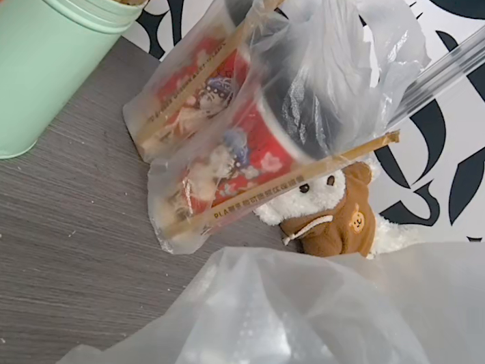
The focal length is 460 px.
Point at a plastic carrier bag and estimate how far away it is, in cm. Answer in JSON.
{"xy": [279, 87], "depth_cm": 35.3}
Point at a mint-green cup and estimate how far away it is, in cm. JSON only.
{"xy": [9, 73], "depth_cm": 29.1}
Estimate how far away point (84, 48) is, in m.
0.297
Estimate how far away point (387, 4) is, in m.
0.386
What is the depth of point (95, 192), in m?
0.412
